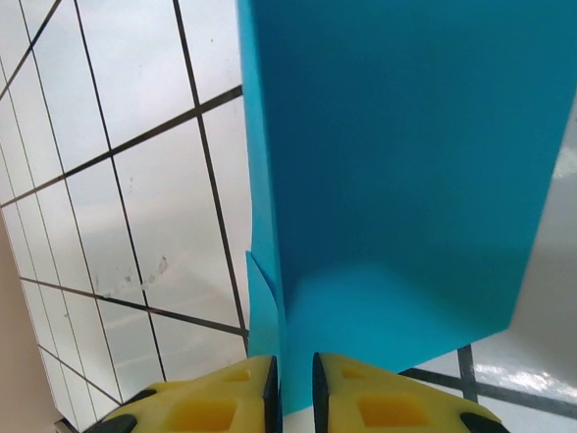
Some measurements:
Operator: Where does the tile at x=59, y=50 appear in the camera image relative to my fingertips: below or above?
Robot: In the camera image, the tile at x=59, y=50 is above the fingertips.
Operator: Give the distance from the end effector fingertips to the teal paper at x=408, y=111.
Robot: 69 mm from the fingertips.
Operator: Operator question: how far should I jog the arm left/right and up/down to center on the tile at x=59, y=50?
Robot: The move is 156 mm left and 66 mm up.
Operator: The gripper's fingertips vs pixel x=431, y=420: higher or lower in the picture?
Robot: The gripper's fingertips are higher in the picture.
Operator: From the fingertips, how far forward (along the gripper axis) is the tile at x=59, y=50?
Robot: The tile at x=59, y=50: 217 mm.
